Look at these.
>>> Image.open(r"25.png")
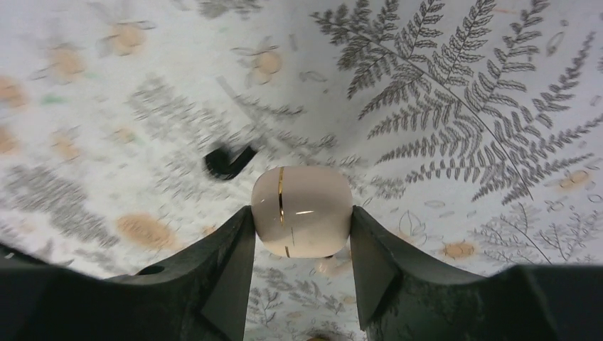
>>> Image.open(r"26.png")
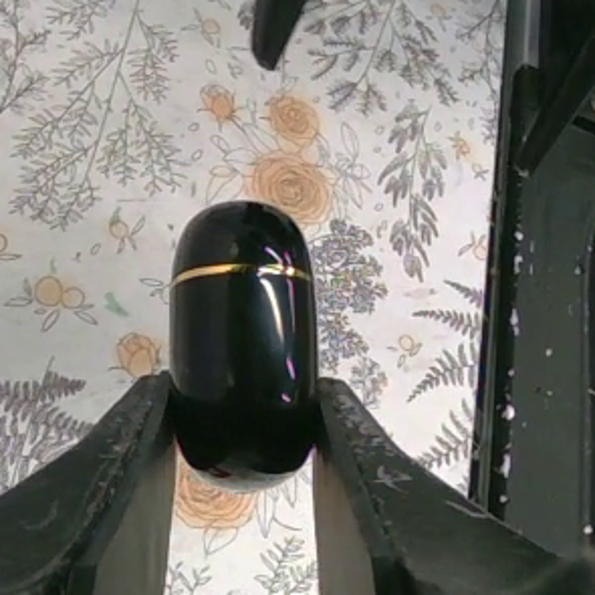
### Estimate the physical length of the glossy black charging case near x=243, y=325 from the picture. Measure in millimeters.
42 millimeters

